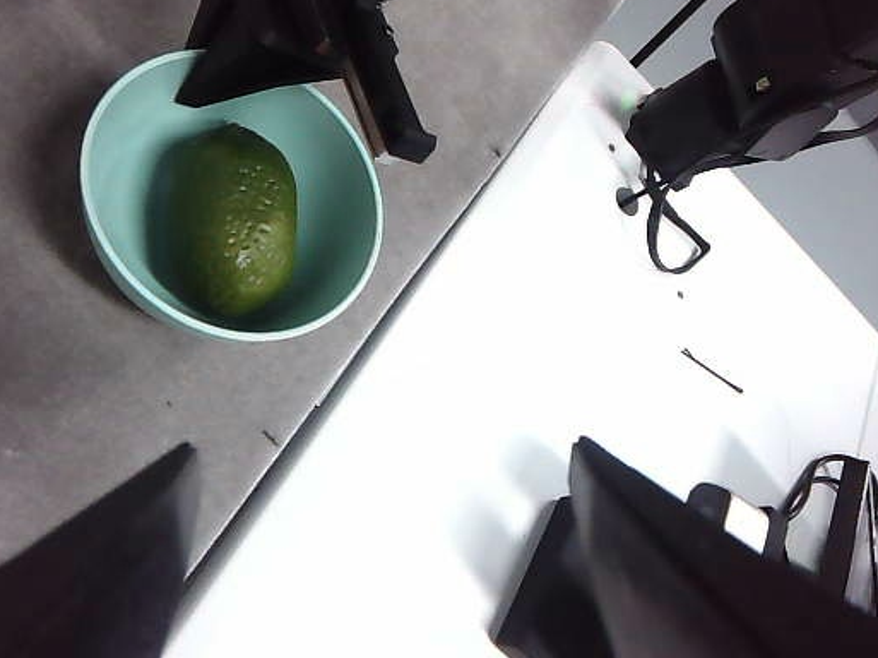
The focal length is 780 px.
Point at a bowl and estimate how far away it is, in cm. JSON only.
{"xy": [122, 230], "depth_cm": 31.9}
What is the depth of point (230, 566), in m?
0.307
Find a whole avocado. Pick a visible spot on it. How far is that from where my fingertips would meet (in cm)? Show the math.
Where the fingertips would meet: pixel (393, 462), depth ≈ 12.3 cm
Whole avocado: pixel (233, 218), depth ≈ 29.5 cm
Forward = object depth − fingertip depth = 29.5 − 12.3 = 17.2 cm
Right of the fingertips ≈ -6.0 cm
Down from the fingertips ≈ -5.1 cm
Total distance = √(forward² + right² + down²) = √(17.2² + (-6.0)² + (-5.1)²) = 18.9 cm
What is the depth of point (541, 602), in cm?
36.8
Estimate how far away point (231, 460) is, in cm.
32.0
